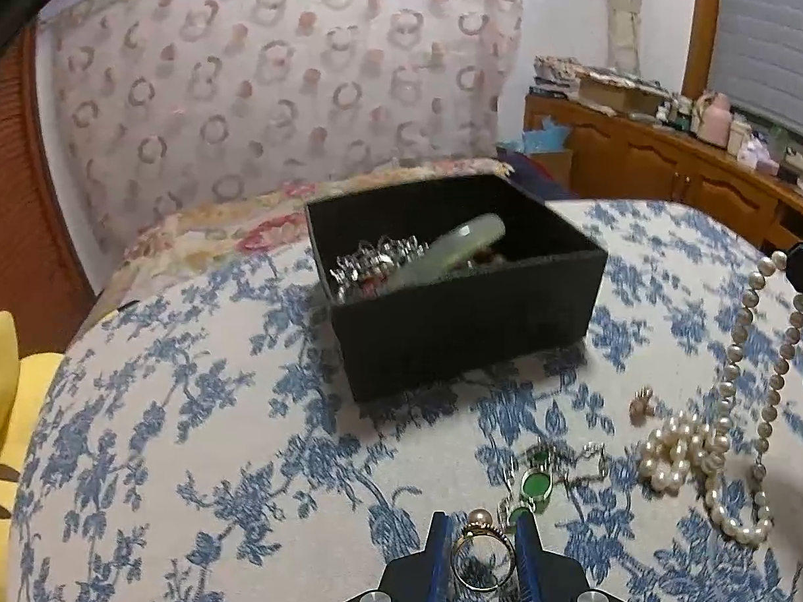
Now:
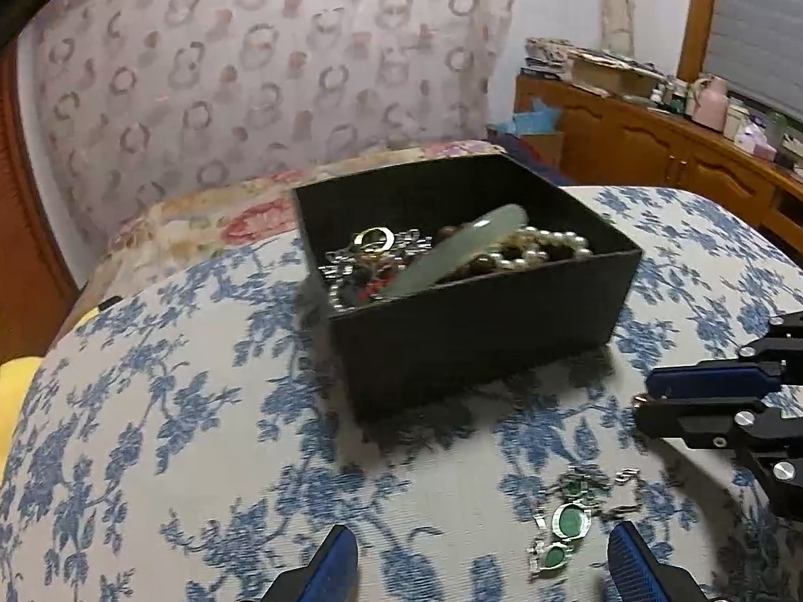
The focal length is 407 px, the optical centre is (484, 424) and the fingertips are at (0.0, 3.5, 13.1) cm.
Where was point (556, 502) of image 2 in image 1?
[524, 469]
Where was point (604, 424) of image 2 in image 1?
[574, 407]
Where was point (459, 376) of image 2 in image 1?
[446, 363]
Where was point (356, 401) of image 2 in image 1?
[354, 384]
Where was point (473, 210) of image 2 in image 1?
[459, 220]
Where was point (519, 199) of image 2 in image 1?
[498, 210]
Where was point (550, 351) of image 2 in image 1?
[528, 343]
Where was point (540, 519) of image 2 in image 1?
[509, 483]
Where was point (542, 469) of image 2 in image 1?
[514, 442]
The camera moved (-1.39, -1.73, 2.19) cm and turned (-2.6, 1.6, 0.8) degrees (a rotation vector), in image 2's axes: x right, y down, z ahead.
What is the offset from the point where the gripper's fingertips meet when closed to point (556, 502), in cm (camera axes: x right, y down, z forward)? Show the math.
In image 1: (524, 469)
Lens distortion: small
Corrected for the turn = (524, 469) rotated by (2.6, -1.6, -0.8) degrees = (513, 450)
Parallax in y = 450 − 502 = -52 px
Pixels from centre = 450 − 424 = 26 px
Depth = (focal length × move down − pixels from centre × move ahead) ÷ parallax = (407 × (-1.73) − 26 × 2.19) ÷ (-52) = (-704.11 − 56.94) ÷ (-52) = -761.05 ÷ (-52) = 14.6 cm
Right of the camera = (x − centre x) × depth ÷ focal length = (556 − 484) × 14.6 ÷ 407 = 2.6 cm
Down from the camera = (y − centre y) × depth ÷ focal length = (502 − 424) × 14.6 ÷ 407 = 2.8 cm
From the fingertips = (right, down, depth) − fingertips = (2.6, 2.8, 14.6) − (0.0, 3.5, 13.1) = (2.6, -0.7, 1.5) cm
Would closing now pinch that exact spot? no
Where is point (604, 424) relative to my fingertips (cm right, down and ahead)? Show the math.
In image 1: (574, 407)
Lens distortion: small
Corrected for the turn = (574, 407) rotated by (2.6, -1.6, -0.8) degrees = (562, 387)
Parallax in x = 562 − 604 = -42 px
Pixels from centre = 562 − 484 = 78 px
Depth = (focal length × move right − pixels from centre × move ahead) ÷ parallax = (407 × (-1.39) − 78 × 2.19) ÷ (-42) = (-565.73 − 170.82) ÷ (-42) = -736.55 ÷ (-42) = 17.5 cm
Right of the camera = (x − centre x) × depth ÷ focal length = (604 − 484) × 17.5 ÷ 407 = 5.2 cm
Down from the camera = (y − centre y) × depth ÷ focal length = (424 − 424) × 17.5 ÷ 407 = 0.0 cm
From the fingertips = (right, down, depth) − fingertips = (5.2, 0.0, 17.5) − (0.0, 3.5, 13.1) = (5.2, -3.5, 4.4) cm
Would closing now pinch that exact spot? no
